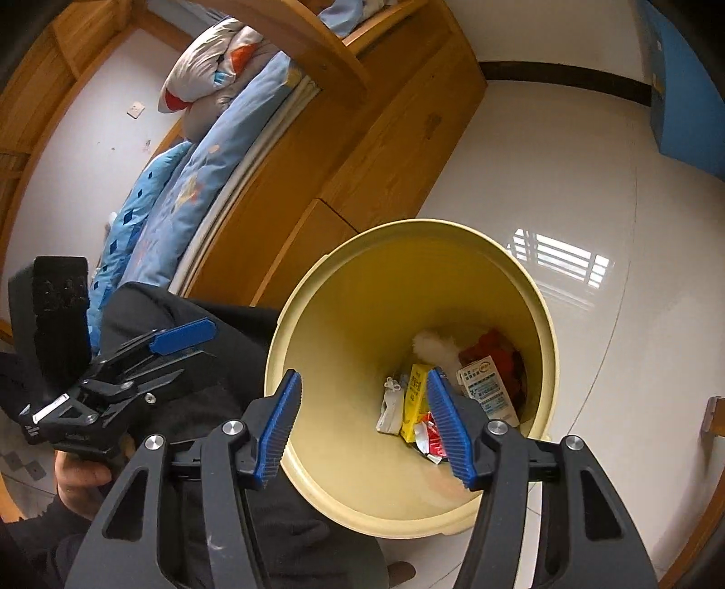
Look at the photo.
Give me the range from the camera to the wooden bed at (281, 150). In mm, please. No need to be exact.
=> around 374 mm
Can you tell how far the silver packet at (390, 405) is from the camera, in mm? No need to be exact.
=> around 422 mm
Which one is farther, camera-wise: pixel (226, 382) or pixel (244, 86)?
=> pixel (244, 86)
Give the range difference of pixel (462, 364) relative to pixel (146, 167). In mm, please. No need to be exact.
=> around -589 mm
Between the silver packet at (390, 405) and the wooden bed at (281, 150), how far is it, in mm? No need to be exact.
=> around 440 mm
